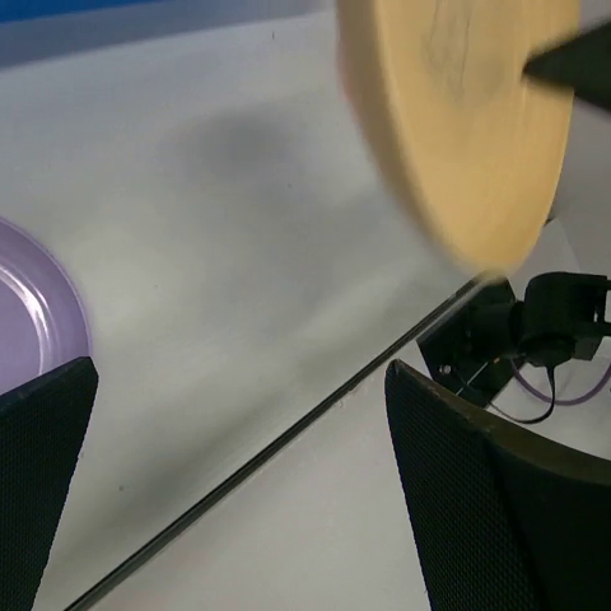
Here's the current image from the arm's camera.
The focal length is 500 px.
Suppose you trimmed away the right half of the picture. Would most of the tan-yellow plate at <467, 139> remain?
no
Suppose the tan-yellow plate at <467, 139> and a cup placed at the exact middle of the image trade positions. Which way does the cup travel, left or right?
right
